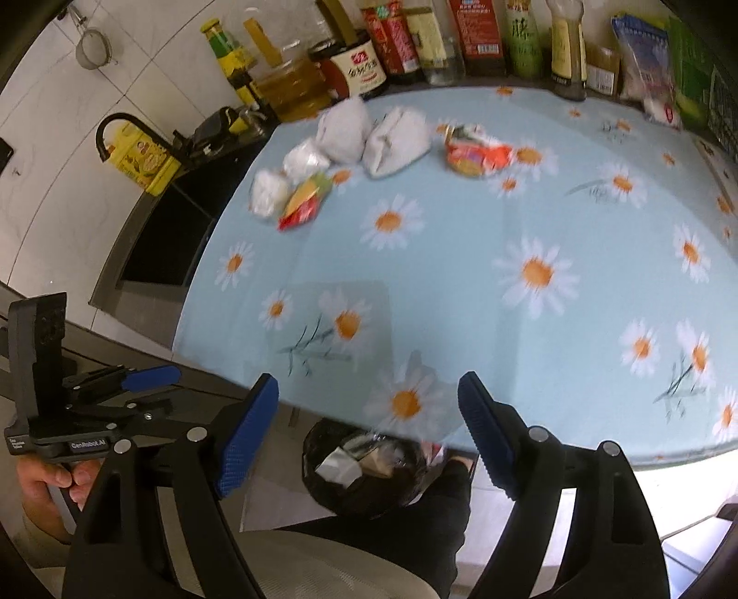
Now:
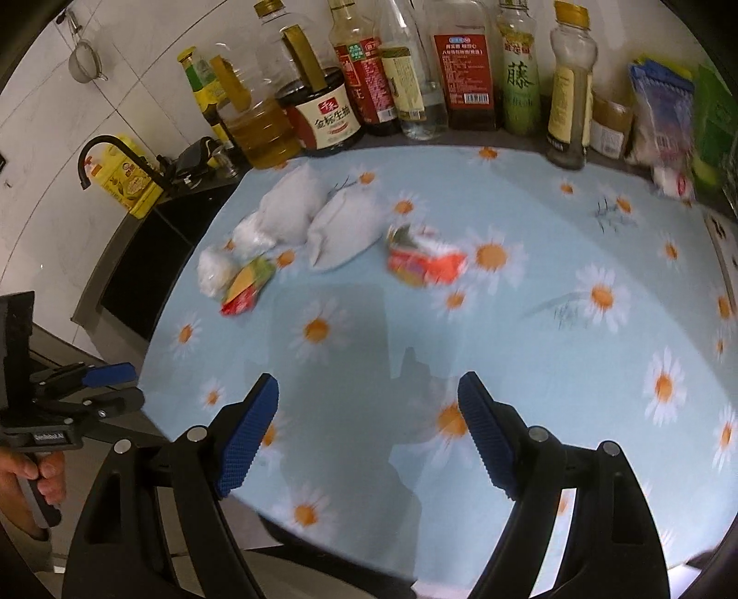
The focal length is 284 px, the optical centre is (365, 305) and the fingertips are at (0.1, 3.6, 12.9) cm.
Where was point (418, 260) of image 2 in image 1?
[476, 150]
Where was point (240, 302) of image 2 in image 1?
[302, 212]
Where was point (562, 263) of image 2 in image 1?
[585, 161]
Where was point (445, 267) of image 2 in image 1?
[498, 155]
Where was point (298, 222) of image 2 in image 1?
[355, 139]
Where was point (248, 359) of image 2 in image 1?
[315, 263]
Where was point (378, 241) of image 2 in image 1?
[430, 150]
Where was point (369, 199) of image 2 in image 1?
[420, 114]
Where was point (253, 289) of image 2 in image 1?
[315, 199]
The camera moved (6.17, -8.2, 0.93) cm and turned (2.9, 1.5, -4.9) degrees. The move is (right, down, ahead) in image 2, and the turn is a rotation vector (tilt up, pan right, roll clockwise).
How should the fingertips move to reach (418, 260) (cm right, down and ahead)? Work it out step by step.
In image 1: (476, 150)
Lens distortion: too large to triangulate
Depth by eye ~ 20.5 cm
Right of the camera = (x - centre x) * depth / focal length = (418 - 365) * 20.5 / 284 = 3.8 cm
Down from the camera = (y - centre y) * depth / focal length = (260 - 305) * 20.5 / 284 = -3.2 cm
Offset = (right, down, depth) - fingertips = (3.8, -3.2, 20.5) - (0.1, 3.6, 12.9) = (3.7, -6.8, 7.6) cm
Between the fingers? no
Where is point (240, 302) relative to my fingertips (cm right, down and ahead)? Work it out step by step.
In image 1: (302, 212)
Lens distortion: too large to triangulate
Depth by eye ~ 26.3 cm
Right of the camera ~ -12.5 cm
Down from the camera ~ -0.3 cm
Offset = (right, down, depth) - fingertips = (-12.5, -0.3, 26.3) - (0.1, 3.6, 12.9) = (-12.6, -3.9, 13.4) cm
Between the fingers? no
